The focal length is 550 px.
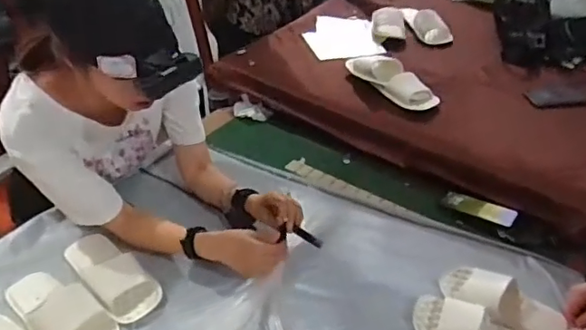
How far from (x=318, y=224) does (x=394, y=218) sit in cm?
16.4

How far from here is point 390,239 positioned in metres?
1.030

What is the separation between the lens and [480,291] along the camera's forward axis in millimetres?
896

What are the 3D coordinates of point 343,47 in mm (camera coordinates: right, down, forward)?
(134, -304, 1434)

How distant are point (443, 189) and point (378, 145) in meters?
0.169

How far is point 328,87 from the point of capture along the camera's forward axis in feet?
4.139

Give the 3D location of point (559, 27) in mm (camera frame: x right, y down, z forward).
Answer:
(634, -327, 1278)

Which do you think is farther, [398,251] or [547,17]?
[547,17]

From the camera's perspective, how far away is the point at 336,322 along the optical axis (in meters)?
0.889

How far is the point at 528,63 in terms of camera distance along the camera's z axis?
136.6 centimetres

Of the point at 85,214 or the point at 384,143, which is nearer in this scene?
the point at 85,214

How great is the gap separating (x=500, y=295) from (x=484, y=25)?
2.719 feet

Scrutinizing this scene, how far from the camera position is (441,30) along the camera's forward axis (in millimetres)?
1418

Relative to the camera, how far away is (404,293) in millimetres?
927

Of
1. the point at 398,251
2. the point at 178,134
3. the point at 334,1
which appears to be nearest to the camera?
the point at 398,251

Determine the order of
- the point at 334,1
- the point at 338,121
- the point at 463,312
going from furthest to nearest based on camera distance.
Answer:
the point at 334,1 → the point at 338,121 → the point at 463,312

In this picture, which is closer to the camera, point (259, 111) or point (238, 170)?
point (238, 170)

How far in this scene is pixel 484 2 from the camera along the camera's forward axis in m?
1.481

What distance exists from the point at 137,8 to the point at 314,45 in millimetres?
702

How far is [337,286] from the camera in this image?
945 millimetres

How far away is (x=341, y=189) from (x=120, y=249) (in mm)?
442

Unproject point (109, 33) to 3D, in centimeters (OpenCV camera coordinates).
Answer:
(-27.1, -19.3, 84.6)

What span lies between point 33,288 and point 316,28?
940 millimetres
